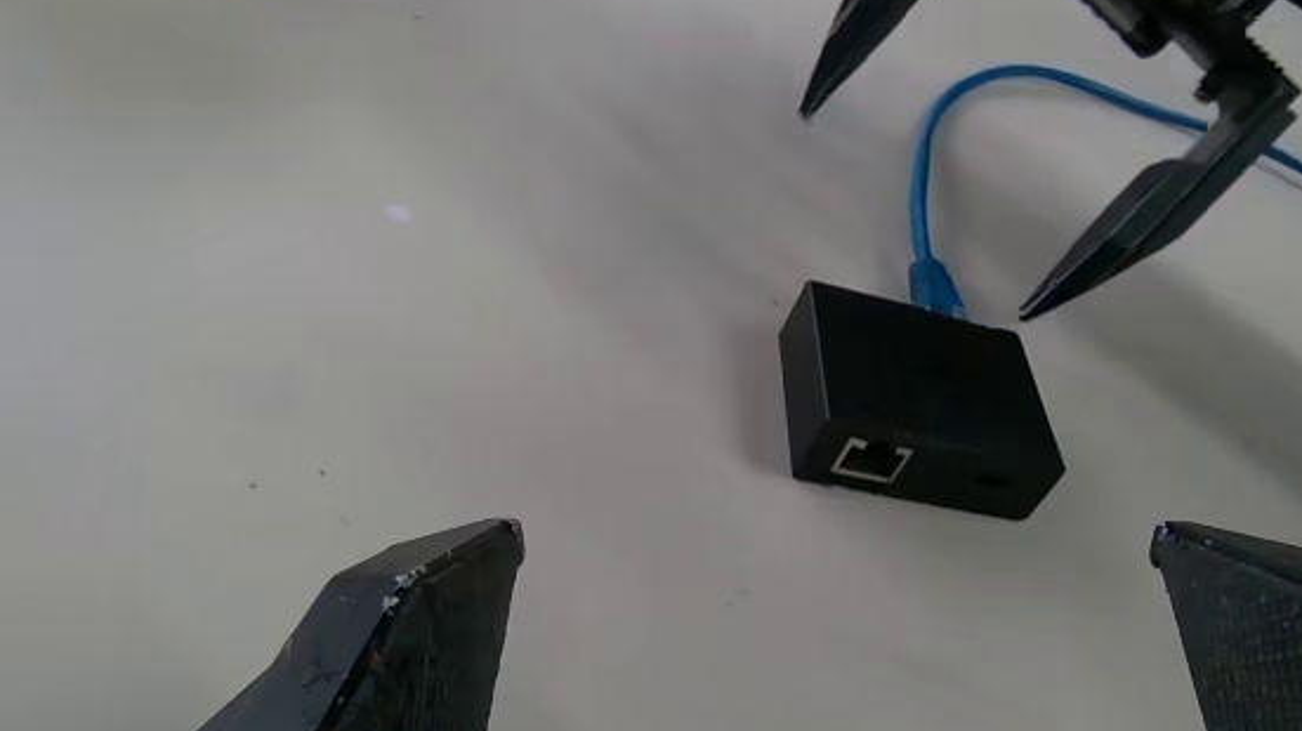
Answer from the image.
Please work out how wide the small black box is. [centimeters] The small black box: about 5.7 cm.
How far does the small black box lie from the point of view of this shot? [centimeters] Looks like 18.8 cm.
